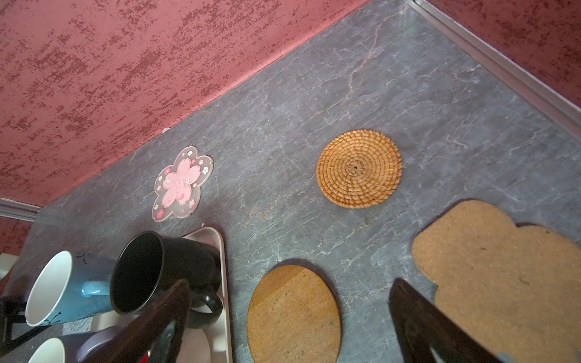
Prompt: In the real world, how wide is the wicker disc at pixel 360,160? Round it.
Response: around 11 cm

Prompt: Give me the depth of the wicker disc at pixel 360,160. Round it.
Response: around 27 cm

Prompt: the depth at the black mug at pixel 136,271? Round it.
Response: around 25 cm

